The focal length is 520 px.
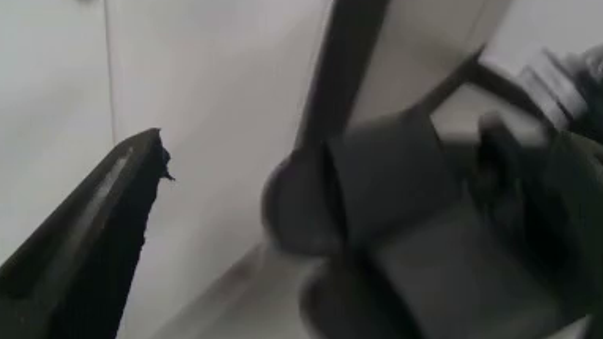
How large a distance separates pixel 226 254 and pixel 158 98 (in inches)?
8.26

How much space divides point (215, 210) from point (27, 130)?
197mm

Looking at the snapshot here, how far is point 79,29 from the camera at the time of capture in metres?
0.255

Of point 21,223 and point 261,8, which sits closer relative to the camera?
point 21,223

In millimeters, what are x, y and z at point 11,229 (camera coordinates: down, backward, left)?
(31, -267, 149)

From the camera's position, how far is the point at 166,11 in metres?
0.300

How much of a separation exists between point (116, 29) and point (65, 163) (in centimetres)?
7.7

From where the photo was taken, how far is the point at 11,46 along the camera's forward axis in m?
0.229

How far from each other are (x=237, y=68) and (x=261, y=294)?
0.485 m

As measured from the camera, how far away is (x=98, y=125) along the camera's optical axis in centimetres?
28.9

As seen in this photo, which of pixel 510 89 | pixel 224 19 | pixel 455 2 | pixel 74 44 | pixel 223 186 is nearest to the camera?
pixel 74 44

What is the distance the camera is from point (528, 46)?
1.238m

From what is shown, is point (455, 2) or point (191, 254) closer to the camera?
point (191, 254)

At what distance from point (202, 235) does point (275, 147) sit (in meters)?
0.107

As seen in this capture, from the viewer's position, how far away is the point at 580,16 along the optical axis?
3.738ft

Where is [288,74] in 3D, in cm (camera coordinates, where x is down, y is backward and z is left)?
(-8.1, -44.2, 1.2)

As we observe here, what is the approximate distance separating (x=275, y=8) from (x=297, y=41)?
49 millimetres

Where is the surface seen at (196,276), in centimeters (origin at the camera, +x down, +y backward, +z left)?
(9.6, -46.5, 9.5)

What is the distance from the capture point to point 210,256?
0.462 m

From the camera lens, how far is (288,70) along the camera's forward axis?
1.440 ft

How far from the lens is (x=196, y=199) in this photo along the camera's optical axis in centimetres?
40.1

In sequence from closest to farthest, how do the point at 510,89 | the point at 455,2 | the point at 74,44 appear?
the point at 74,44
the point at 455,2
the point at 510,89
